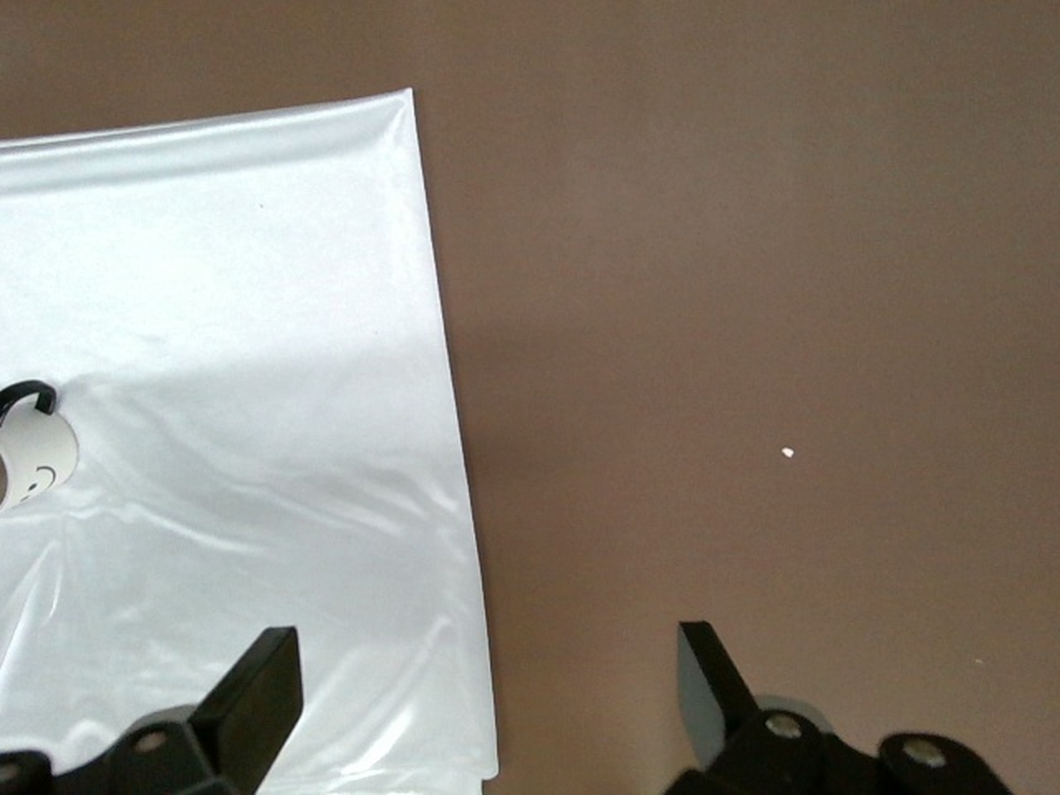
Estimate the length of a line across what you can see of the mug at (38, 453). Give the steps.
Real size ≈ 10.8 cm
Edges: (38, 381), (38, 496)
Apparent size = 496 - 381 = 115 px
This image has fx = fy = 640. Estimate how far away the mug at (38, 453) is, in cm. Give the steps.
Distance from the camera = focal length × real size / apparent size = 640 × 10.8 / 115 = 60.1 cm
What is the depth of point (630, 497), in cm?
60.6
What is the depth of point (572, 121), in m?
0.545
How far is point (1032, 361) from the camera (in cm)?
56.7
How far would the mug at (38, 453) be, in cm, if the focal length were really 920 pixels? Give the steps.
Distance from the camera = focal length × real size / apparent size = 920 × 10.8 / 115 = 86.4 cm
